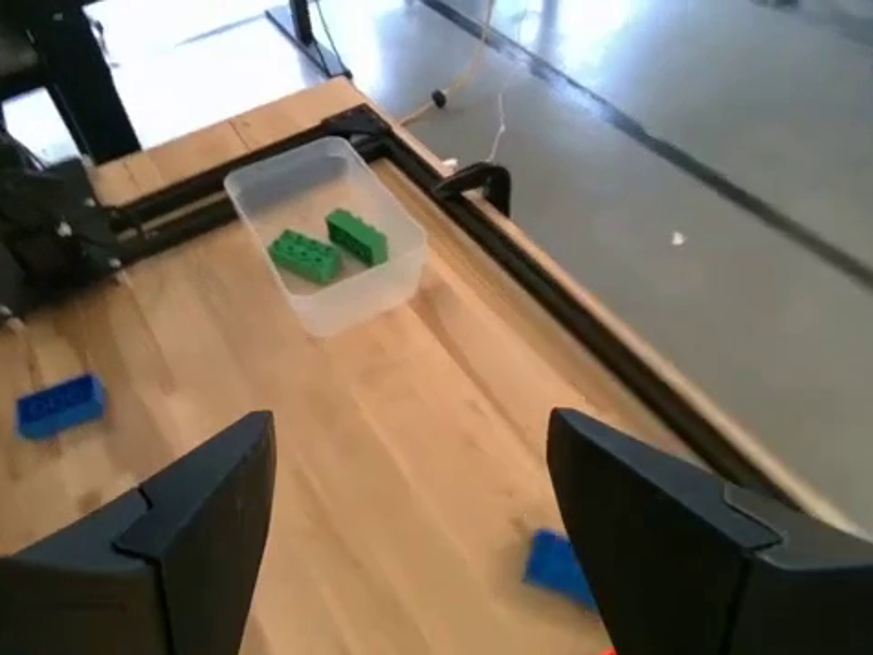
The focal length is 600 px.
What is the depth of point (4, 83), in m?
0.784
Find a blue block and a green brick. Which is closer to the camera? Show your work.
Blue block: pixel (63, 406), depth ≈ 47.8 cm
Green brick: pixel (303, 255), depth ≈ 56.4 cm
Depths: 47.8 < 56.4
Answer: blue block
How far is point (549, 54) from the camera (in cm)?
249.8
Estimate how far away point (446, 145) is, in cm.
216.8
